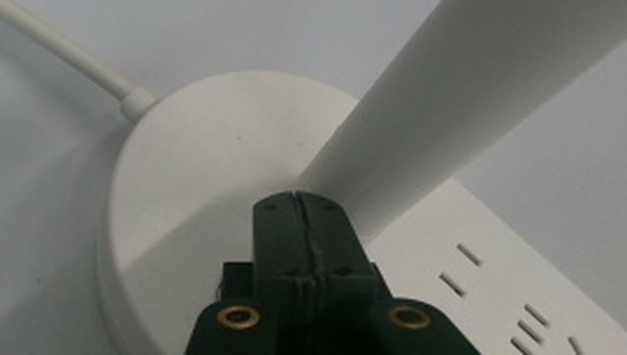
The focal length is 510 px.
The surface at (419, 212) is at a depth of 14.5 cm.
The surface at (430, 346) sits 6.6 cm from the camera.
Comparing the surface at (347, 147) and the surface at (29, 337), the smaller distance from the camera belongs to the surface at (347, 147).
